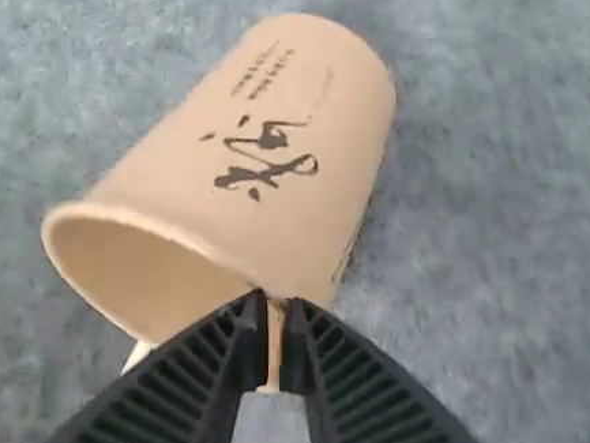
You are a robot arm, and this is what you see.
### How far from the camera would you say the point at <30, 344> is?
~22.1 cm

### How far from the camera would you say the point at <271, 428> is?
~20.5 cm

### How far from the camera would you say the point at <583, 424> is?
~19.3 cm

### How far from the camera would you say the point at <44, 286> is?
~22.3 cm

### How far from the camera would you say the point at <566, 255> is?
~20.2 cm

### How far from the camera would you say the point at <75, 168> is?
~23.0 cm

